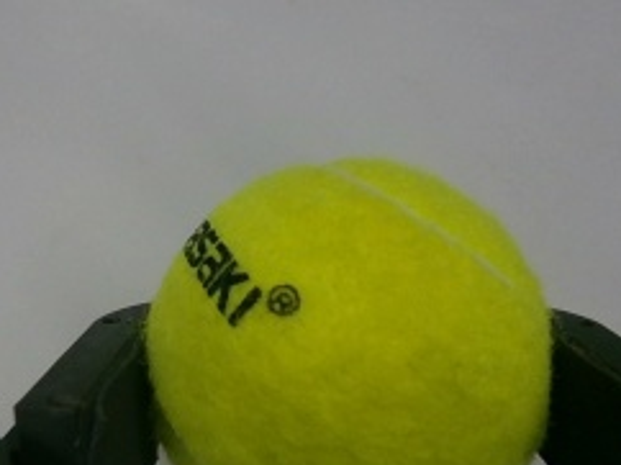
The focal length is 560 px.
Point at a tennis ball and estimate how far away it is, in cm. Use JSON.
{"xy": [350, 330], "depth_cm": 6.9}
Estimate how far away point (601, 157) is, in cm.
21.4
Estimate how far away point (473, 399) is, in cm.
6.9
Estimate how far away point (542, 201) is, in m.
0.204
